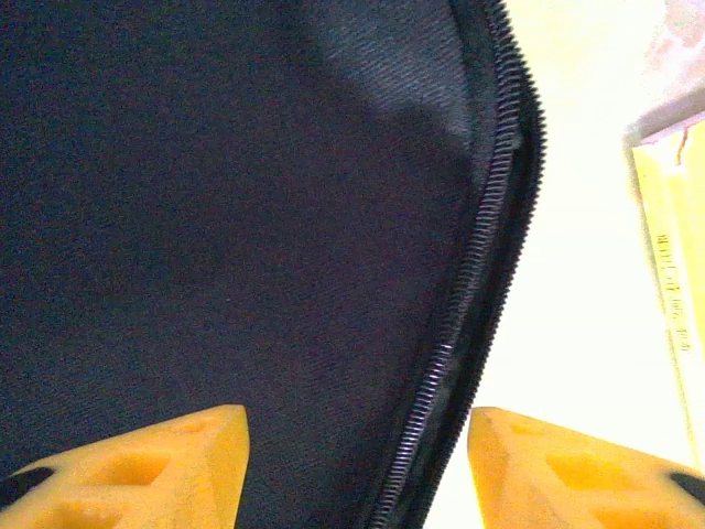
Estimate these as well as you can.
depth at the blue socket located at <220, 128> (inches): not in view
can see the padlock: false
